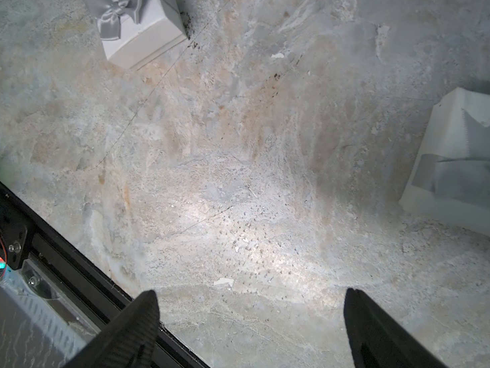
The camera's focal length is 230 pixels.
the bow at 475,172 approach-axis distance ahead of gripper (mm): 51
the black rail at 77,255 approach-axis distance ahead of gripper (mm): 146
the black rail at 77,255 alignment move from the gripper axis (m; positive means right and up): -0.215, -0.121
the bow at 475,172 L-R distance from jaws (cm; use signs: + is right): 12.7
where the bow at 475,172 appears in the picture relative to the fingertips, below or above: above
